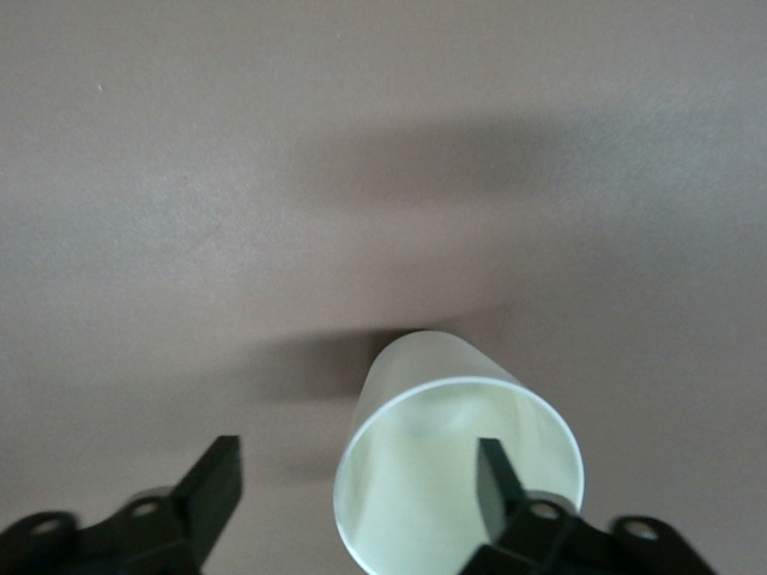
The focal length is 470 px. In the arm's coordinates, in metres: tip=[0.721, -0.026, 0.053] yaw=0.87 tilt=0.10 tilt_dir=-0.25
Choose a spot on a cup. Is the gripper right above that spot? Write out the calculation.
Cup: pixel (444, 478)
Where the gripper would land: (358, 468)
Error right in the picture: about 0.035 m
Error up in the picture: about -0.023 m
Picture right, in the arm's axes = (cos(yaw), sin(yaw)) = (cos(0.87), sin(0.87)) = (0.645, 0.764)
Picture up, in the arm's axes = (-sin(yaw), cos(yaw)) = (-0.764, 0.645)
Move = error right * picture right + error up * picture up = 0.035 * (0.645, 0.764) + (-0.023) * (-0.764, 0.645) = (0.040, 0.012) m
Target = tip + move = (0.721, -0.026) + (0.040, 0.012) = (0.761, -0.014) m
Length of the move = sqrt(0.040^2 + 0.012^2) = 0.042 m
Lined up (within 0.02 m)? 0.042 >= 0.02, so no
